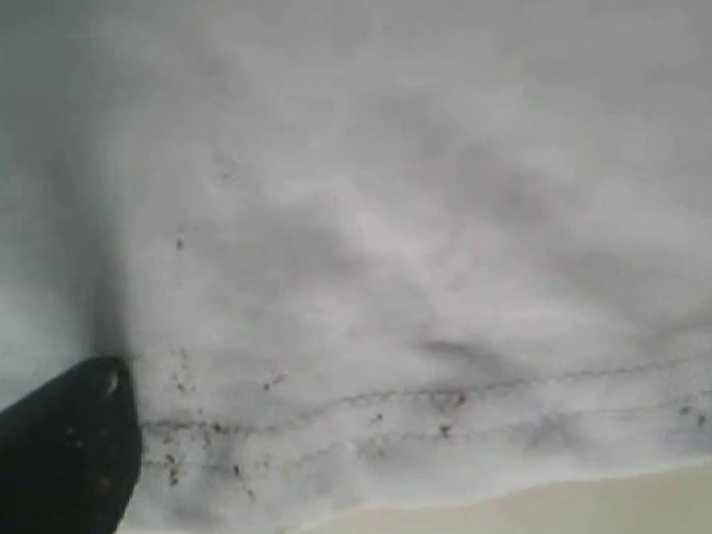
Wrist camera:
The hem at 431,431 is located 0.5cm from the end effector's fingertips.
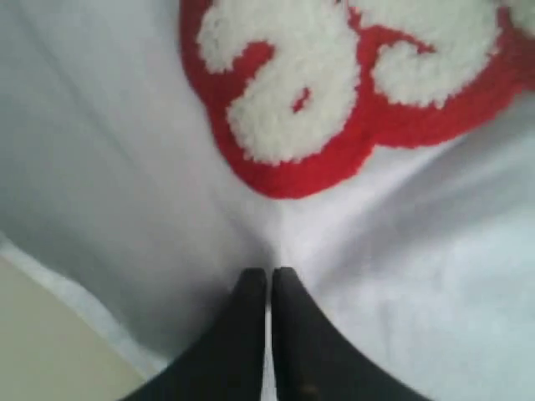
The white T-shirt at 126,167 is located 5.6cm from the end effector's fingertips.
